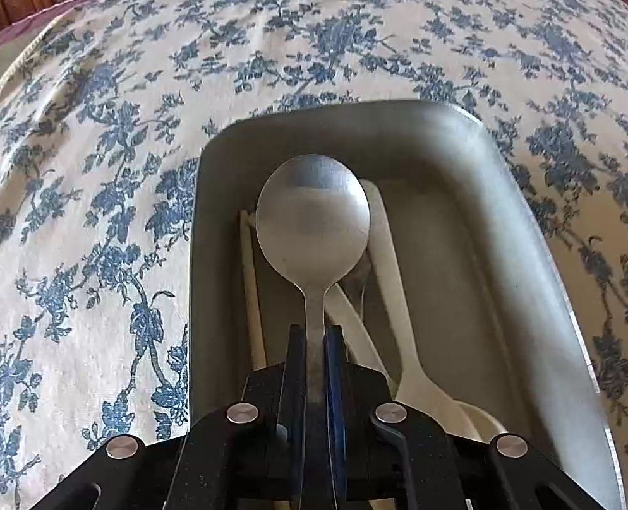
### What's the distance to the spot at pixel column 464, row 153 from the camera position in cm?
16 cm

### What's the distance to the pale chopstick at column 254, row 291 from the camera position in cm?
17 cm

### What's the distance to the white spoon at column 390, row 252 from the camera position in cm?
16 cm

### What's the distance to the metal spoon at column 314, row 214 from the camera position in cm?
15 cm

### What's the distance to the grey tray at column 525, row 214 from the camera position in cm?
13 cm

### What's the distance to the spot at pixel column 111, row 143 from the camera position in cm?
24 cm

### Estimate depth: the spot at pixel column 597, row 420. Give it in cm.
9 cm

